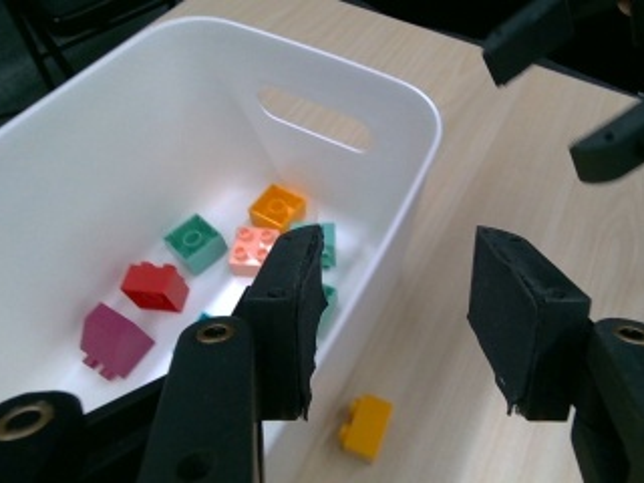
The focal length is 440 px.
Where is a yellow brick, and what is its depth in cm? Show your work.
Location: (367, 425)
Opposite edges: (354, 455), (374, 396)
Size in pixels = √((374 − 354)² + (455 − 396)²) = 62 px
Physical size ≈ 3.3 cm
Distance from the camera = focal length × physical size ÷ size in pixels = 440 × 3.3 ÷ 62 = 23.4 cm
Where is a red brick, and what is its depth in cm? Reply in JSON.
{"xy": [155, 284], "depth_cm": 28.2}
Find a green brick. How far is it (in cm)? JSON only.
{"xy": [196, 242], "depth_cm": 31.7}
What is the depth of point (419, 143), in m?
0.238
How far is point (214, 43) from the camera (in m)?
0.264
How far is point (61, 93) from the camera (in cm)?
21.5
